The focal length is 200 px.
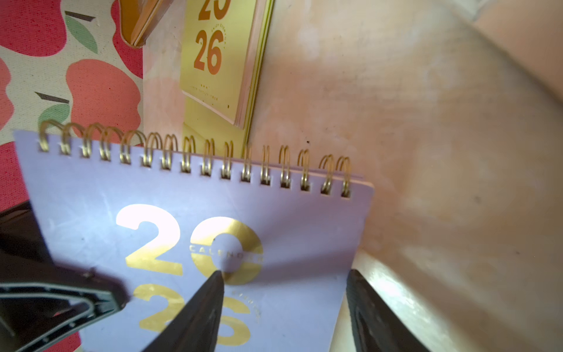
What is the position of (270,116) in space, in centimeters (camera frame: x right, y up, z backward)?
(-0.9, 4.2, -15.9)

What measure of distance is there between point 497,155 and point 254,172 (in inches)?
3.64

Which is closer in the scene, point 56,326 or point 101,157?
point 101,157

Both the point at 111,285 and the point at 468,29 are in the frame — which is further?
the point at 111,285

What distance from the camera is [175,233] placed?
3.74 inches

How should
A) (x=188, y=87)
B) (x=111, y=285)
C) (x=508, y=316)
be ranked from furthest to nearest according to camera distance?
1. (x=188, y=87)
2. (x=111, y=285)
3. (x=508, y=316)

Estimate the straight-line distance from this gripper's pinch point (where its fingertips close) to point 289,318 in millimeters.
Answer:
26

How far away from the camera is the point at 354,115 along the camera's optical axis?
110mm

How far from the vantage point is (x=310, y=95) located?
130 mm

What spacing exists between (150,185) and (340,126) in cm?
10.2

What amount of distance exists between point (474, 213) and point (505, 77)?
0.05 m

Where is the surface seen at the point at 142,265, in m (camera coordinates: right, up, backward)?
(-0.073, -0.046, -0.103)

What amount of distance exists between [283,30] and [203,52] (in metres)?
0.11

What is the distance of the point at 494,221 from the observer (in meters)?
0.07

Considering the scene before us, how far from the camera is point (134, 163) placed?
8.4 cm

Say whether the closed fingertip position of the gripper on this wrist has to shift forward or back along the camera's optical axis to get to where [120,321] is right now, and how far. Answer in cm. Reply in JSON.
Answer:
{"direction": "forward", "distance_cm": 2.3}

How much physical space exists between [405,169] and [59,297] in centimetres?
18.9

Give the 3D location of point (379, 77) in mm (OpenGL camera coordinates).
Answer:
(50, 45, -100)

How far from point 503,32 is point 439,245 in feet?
0.26

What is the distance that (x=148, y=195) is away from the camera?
0.291ft

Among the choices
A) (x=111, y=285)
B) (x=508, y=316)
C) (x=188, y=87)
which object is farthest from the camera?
(x=188, y=87)

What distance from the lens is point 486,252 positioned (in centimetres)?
7.6

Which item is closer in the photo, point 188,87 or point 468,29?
point 468,29

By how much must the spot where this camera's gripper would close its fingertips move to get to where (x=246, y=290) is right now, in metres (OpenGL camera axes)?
(-0.019, -0.007, -0.008)

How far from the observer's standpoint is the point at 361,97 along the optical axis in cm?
10.7

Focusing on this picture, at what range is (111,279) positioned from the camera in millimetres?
108

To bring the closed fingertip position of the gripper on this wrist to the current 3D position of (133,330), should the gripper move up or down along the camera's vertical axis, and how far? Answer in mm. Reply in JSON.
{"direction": "down", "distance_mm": 40}
